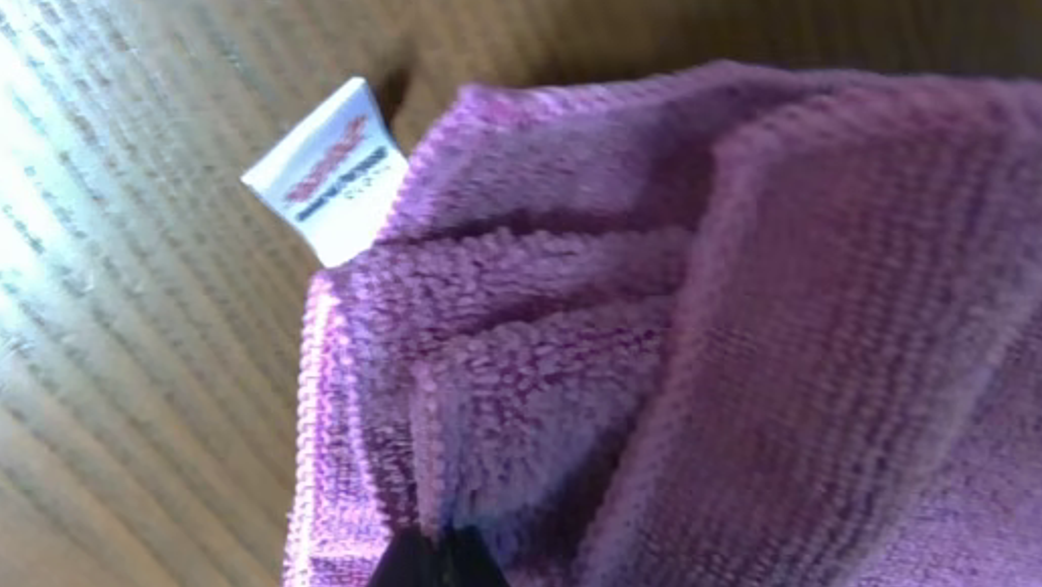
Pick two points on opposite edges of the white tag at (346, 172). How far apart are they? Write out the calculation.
True size ~ 2.1 cm
Opposite edges: (291, 224), (389, 133)
Size in the image = sqrt((389 - 291)**2 + (224 - 133)**2) = 134 px
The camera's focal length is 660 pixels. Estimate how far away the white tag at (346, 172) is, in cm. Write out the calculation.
Distance = focal length * true size / size in the image = 660 * 2.1 / 134 = 10.3 cm
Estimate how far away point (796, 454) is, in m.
0.09
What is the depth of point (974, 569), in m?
0.12
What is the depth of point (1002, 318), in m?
0.08
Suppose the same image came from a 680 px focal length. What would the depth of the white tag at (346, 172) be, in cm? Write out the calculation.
Distance = focal length * true size / size in the image = 680 * 2.1 / 134 = 10.7 cm
